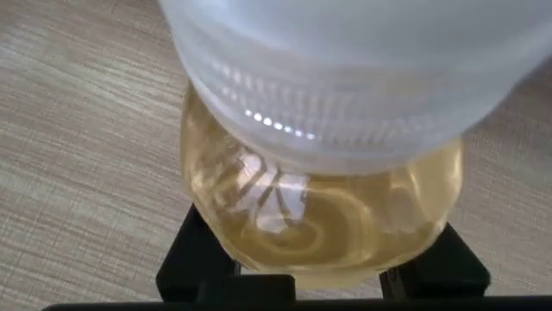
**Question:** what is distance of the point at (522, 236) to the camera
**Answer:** Roughly 21.1 cm.

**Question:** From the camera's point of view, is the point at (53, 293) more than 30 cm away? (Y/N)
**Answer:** N

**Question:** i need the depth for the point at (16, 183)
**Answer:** Roughly 16.8 cm.

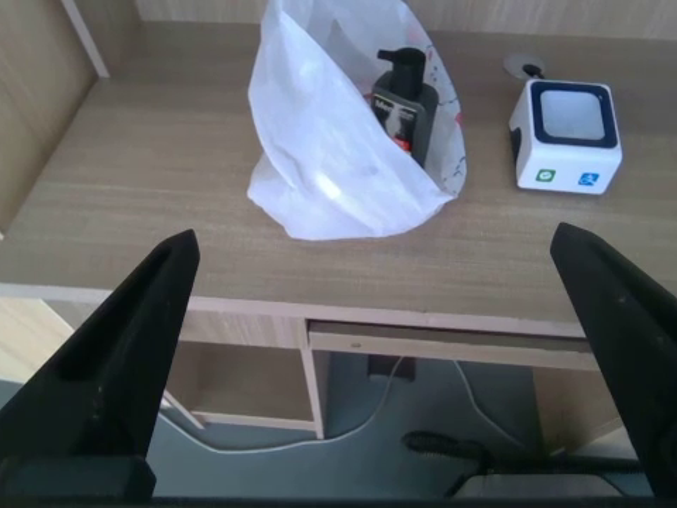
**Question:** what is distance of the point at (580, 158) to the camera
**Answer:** Roughly 46.8 cm.

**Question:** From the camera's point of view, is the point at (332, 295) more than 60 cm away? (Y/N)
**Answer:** N

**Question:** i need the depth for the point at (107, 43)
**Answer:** Roughly 59.8 cm.

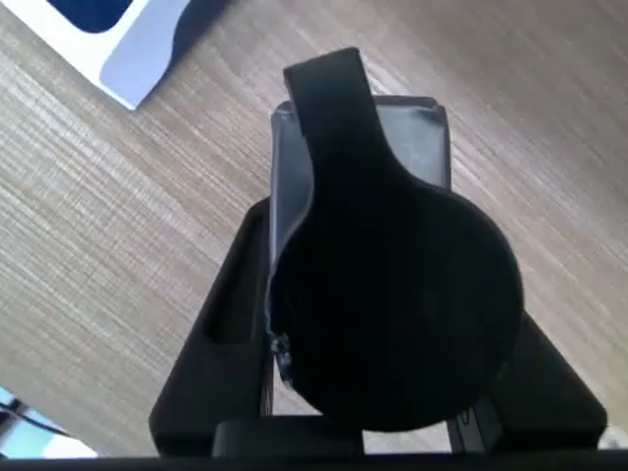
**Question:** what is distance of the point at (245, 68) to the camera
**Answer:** Roughly 19.0 cm.

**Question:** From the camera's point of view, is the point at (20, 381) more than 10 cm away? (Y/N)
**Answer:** Y

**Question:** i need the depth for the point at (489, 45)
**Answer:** Roughly 19.5 cm.

